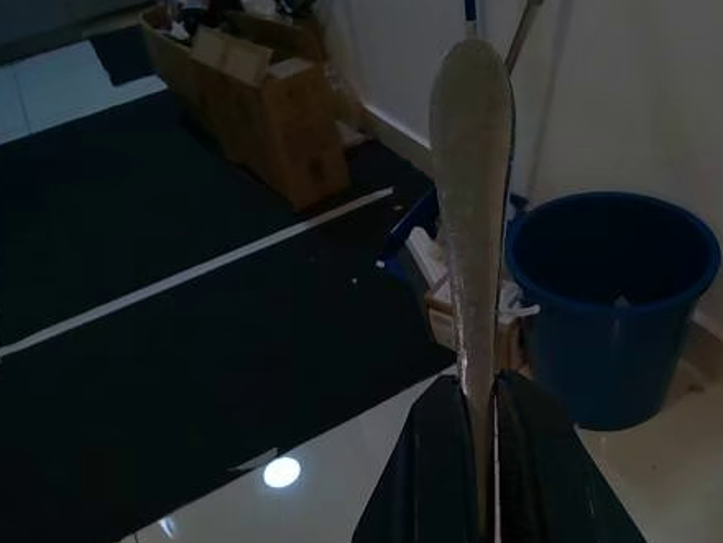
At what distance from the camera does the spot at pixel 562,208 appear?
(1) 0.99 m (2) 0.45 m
1
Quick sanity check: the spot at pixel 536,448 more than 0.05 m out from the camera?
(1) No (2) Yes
2
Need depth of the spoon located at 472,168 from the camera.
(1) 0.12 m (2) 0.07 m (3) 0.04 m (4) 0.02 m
1
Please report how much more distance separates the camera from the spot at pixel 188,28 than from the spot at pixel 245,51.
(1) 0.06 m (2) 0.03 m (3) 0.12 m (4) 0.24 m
4
